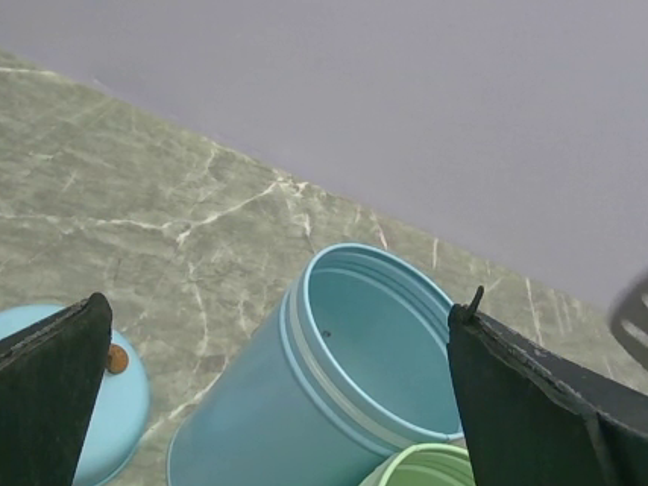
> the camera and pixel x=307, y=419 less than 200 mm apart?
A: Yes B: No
B
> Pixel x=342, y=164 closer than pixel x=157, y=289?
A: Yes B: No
B
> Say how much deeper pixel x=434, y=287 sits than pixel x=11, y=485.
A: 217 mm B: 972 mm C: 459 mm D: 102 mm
A
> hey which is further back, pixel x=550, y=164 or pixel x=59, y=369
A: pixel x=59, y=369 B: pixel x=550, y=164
B
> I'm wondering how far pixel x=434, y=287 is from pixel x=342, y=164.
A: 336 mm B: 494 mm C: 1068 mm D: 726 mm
A
